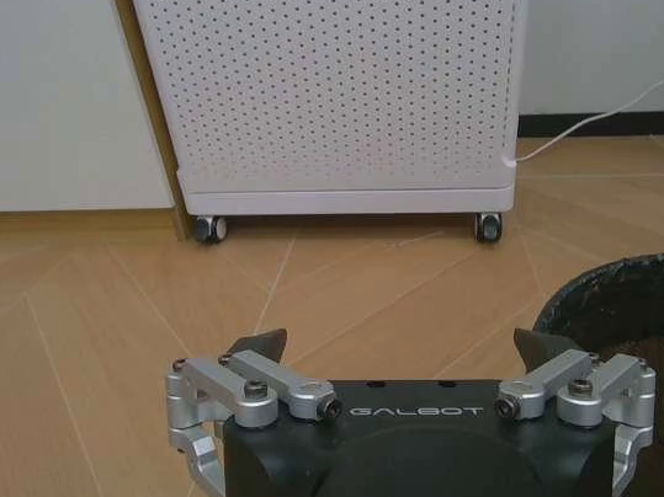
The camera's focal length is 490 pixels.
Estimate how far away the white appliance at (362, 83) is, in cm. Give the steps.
Actual size ≈ 51.6 cm
Opposite edges: (157, 83), (518, 83)
Apparent size = 518 − 157 = 361 px
Depth = focal length × actual size / apparent size = 490 × 51.6 / 361 = 70.0 cm
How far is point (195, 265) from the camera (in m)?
0.778
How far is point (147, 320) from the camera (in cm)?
66.7
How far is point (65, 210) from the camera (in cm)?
83.1
